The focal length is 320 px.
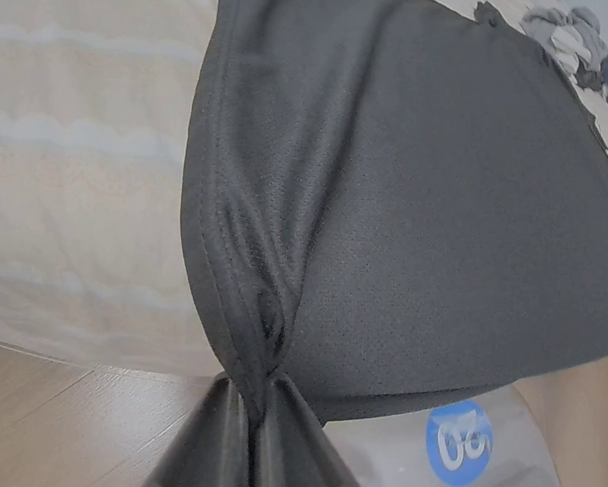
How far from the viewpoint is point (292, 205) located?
0.448 ft

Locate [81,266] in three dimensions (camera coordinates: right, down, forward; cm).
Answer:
(-9.5, 1.2, 11.6)

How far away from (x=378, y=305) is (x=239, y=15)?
0.638 ft

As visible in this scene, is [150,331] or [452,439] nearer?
[150,331]

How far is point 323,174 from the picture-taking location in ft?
0.489

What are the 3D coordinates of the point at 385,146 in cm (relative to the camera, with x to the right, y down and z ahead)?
(4.9, -5.6, 18.1)

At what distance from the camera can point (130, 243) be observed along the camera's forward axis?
0.382 feet

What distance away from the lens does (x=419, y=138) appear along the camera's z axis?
0.195m

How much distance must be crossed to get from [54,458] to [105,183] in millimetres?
488

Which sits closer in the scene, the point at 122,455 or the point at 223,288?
the point at 223,288

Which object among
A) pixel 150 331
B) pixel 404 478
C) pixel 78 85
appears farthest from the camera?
pixel 404 478

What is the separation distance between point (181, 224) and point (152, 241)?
0.015 metres

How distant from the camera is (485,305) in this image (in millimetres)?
182

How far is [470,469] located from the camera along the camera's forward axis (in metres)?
0.280

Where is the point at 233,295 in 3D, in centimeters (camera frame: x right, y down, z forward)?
(-2.2, 1.7, 10.0)

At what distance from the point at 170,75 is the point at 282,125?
7.0cm

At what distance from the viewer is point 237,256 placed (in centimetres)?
11.2

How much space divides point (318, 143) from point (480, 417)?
35.4cm

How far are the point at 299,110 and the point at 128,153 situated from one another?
0.089 metres

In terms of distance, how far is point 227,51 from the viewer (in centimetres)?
15.3

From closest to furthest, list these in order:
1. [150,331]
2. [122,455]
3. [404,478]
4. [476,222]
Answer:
1. [150,331]
2. [476,222]
3. [404,478]
4. [122,455]

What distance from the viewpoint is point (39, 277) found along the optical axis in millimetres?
118

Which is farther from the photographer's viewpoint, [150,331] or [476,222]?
[476,222]
